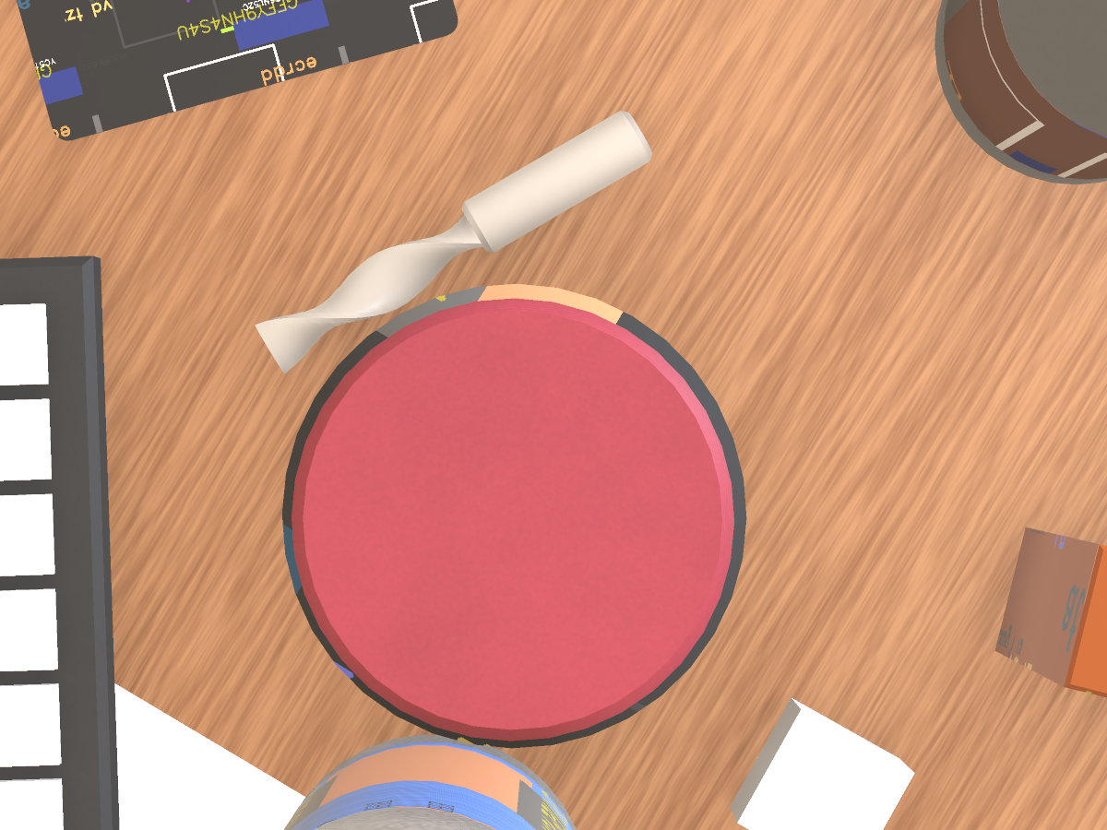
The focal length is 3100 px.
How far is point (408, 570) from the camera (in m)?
0.495
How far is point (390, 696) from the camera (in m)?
0.496
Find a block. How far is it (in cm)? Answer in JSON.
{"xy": [819, 778], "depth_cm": 61.0}
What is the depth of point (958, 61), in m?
0.605
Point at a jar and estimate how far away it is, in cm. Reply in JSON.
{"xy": [514, 515], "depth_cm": 49.5}
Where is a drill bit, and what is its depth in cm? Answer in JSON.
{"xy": [475, 229], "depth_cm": 62.4}
